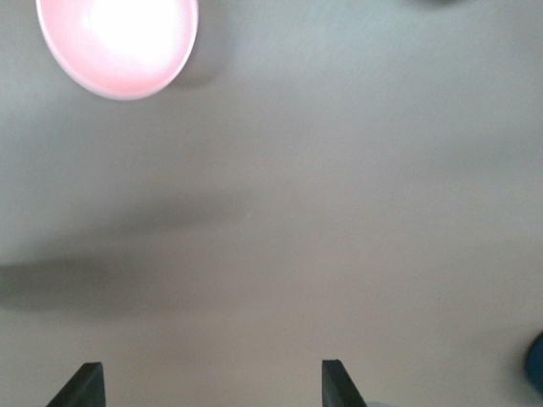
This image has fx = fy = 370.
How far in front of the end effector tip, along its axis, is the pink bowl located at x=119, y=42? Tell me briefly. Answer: I'd say 22.3 centimeters.
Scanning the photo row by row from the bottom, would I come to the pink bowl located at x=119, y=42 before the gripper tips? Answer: No.
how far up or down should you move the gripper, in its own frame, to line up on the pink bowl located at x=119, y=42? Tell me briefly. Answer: Estimate: 22.0 centimeters up.
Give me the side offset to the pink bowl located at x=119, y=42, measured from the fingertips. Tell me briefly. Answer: 10.5 centimeters left to line up with the pink bowl located at x=119, y=42.
